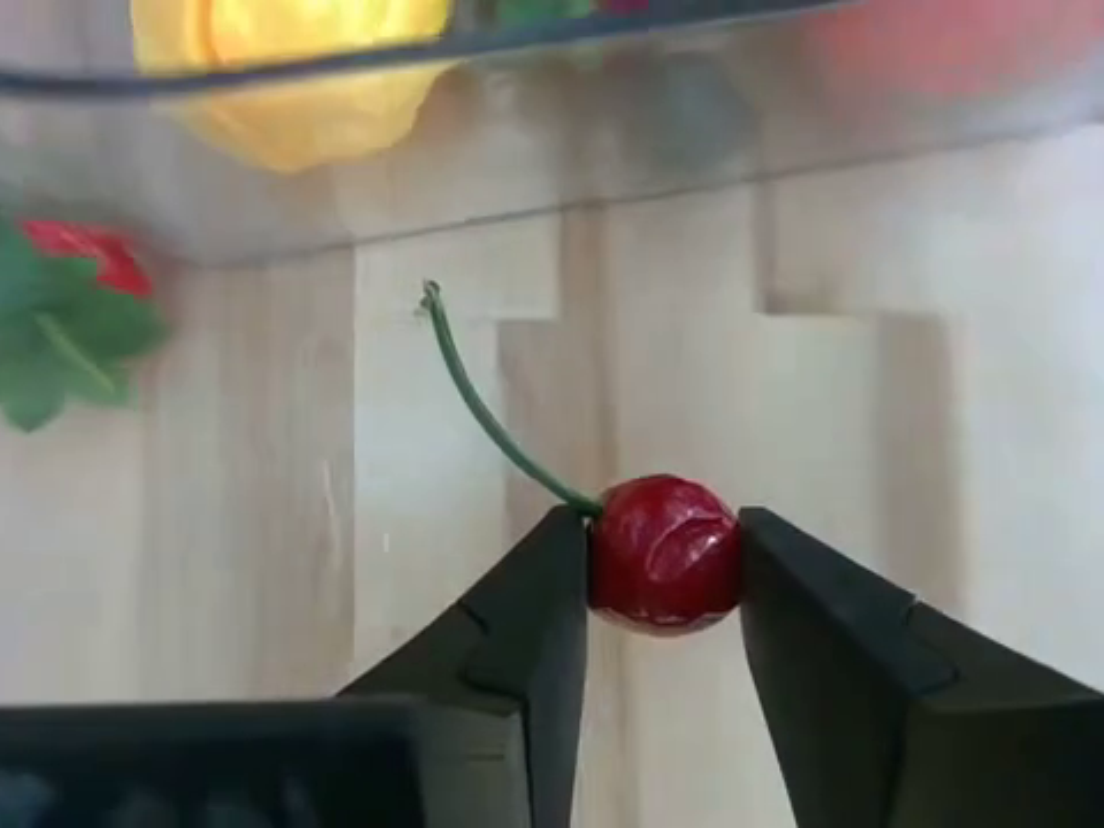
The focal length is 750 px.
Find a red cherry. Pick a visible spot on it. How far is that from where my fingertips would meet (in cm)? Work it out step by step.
Where the fingertips would meet: at (682, 541), depth ≈ 10.9 cm
Red cherry: at (665, 530), depth ≈ 10.0 cm
Ahead = object depth - fingertip depth = 10.0 - 10.9 = -0.9 cm
Right of the fingertips ≈ -0.3 cm
Down from the fingertips ≈ -0.3 cm
Distance = √(ahead² + right² + down²) = √((-0.9)² + (-0.3)² + (-0.3)²) = 1.0 cm
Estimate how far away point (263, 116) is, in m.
0.125
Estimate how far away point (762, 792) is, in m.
0.158
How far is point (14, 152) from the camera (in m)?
0.157
